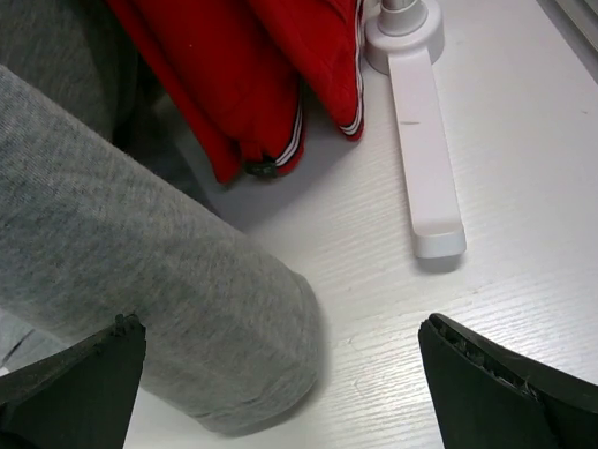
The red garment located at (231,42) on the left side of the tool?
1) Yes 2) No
1) Yes

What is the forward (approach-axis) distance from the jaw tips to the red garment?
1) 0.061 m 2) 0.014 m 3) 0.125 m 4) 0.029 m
3) 0.125 m

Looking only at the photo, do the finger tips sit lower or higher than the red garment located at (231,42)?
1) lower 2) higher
1) lower

